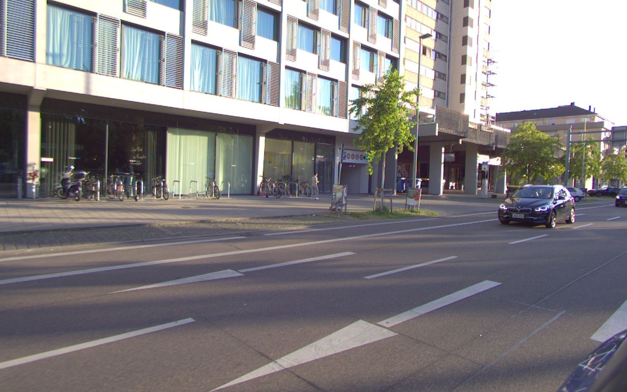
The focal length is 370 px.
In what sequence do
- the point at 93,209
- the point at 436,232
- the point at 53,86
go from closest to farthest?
the point at 436,232
the point at 93,209
the point at 53,86

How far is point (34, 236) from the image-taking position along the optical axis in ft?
28.2

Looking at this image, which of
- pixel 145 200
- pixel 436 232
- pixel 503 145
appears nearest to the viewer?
pixel 436 232

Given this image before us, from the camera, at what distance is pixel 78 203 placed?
13.7 meters

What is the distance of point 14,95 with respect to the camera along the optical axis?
14427mm

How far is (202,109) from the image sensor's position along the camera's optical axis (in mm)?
17687

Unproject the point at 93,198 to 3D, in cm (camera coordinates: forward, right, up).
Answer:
(1552, -951, -13)

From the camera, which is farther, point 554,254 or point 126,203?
point 126,203

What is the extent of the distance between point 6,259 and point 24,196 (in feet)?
34.7

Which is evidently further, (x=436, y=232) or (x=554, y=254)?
(x=436, y=232)

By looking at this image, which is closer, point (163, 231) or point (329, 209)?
point (163, 231)

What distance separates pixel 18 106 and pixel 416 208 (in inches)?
720

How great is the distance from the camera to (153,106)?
16.9 m

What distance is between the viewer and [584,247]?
949cm

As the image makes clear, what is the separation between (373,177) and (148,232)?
75.1 ft

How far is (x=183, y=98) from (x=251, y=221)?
7.87 metres

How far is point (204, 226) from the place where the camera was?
1131 cm

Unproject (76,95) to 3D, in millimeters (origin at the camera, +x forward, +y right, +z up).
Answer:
(14772, -9859, 4014)

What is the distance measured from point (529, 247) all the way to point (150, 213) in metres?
11.3

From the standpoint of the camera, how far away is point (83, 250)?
7527 mm

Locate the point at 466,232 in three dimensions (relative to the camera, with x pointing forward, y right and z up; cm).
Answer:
(1192, 475, -108)

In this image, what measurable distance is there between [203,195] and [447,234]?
13.4 m

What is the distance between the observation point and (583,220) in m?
16.6
